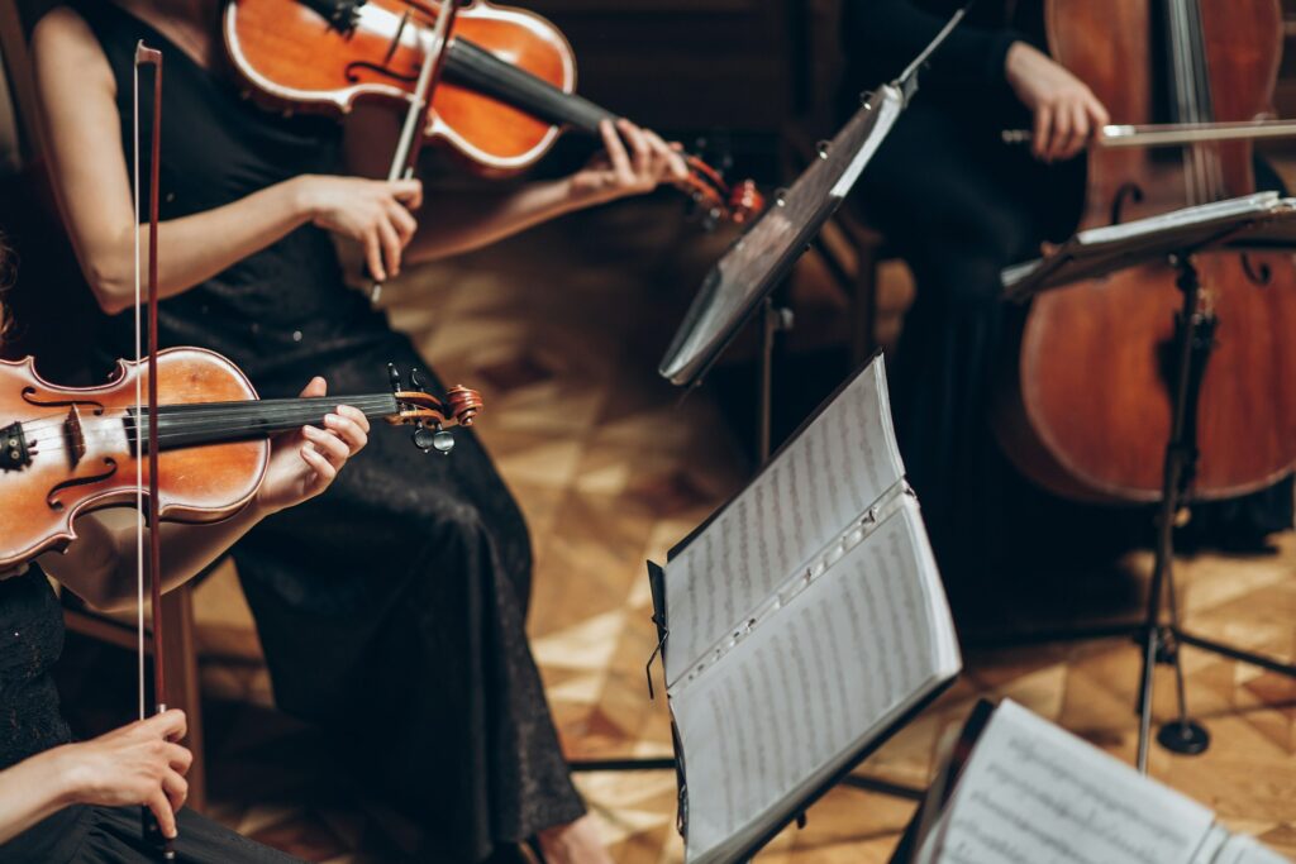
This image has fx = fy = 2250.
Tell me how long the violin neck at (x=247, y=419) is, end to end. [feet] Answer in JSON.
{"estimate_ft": 0.9}

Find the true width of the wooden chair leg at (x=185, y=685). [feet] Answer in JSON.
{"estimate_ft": 0.1}

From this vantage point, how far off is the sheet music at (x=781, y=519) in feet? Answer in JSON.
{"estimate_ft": 6.6}

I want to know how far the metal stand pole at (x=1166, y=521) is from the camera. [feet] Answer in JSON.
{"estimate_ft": 9.0}

